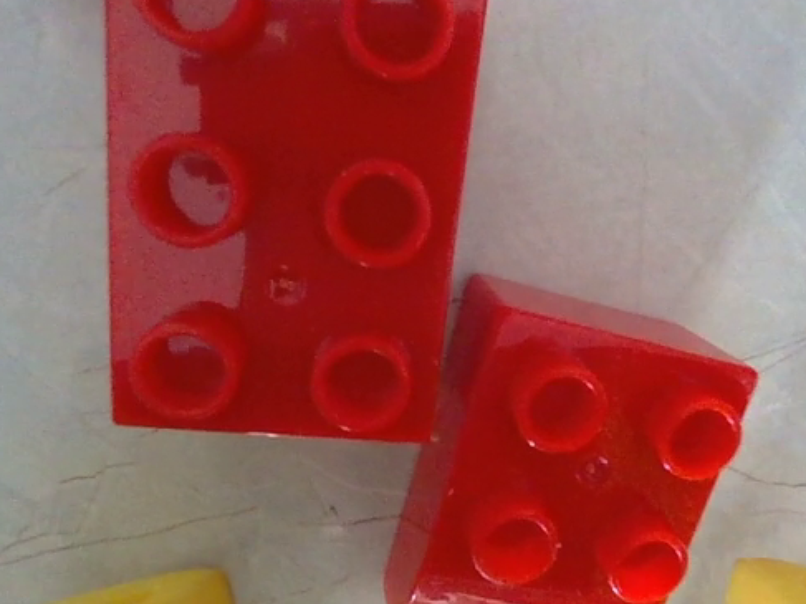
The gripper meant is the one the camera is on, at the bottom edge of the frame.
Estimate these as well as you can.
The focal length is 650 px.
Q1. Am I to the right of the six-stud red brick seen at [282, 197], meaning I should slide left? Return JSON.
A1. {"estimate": true}

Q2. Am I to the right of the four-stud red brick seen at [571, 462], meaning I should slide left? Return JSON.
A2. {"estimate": false}

